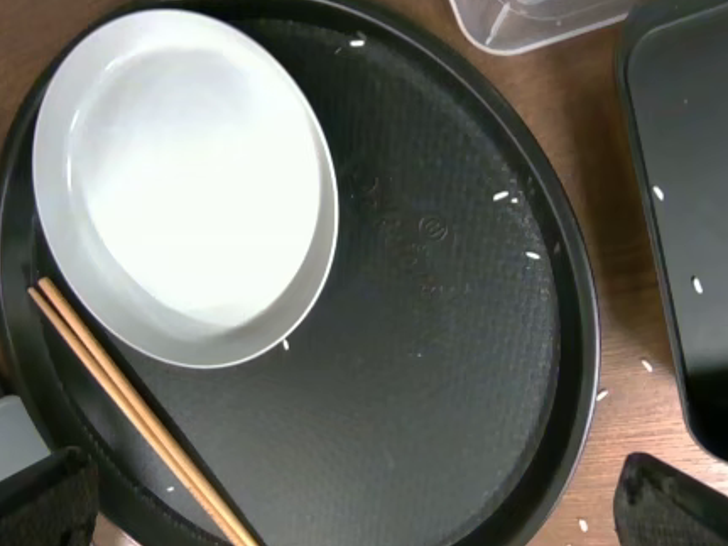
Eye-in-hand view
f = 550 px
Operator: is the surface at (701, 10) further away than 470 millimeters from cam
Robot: No
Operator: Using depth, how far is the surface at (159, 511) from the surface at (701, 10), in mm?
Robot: 414
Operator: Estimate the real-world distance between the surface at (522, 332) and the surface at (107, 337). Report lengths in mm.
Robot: 257
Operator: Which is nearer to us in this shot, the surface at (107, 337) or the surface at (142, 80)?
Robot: surface at (142, 80)
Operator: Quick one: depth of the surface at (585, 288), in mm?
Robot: 239
